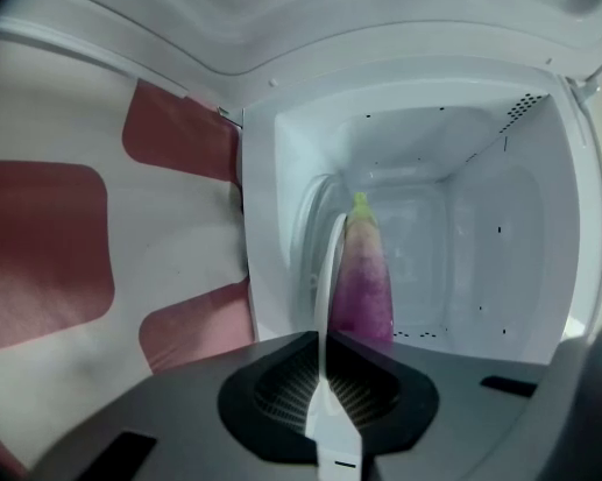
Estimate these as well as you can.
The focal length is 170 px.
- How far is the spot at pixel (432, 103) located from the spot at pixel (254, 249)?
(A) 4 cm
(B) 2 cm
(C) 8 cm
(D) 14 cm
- D
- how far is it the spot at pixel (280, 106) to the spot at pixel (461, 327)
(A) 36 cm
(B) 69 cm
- A
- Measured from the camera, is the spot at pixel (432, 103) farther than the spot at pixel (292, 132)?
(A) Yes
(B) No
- B
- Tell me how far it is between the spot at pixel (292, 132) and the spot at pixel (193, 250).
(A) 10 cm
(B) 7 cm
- A
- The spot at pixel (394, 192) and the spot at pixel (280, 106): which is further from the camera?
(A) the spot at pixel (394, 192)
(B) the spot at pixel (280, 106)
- A
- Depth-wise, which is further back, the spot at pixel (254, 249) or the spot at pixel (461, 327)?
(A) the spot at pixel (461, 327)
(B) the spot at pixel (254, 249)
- A
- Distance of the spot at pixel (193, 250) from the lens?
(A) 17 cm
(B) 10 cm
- B
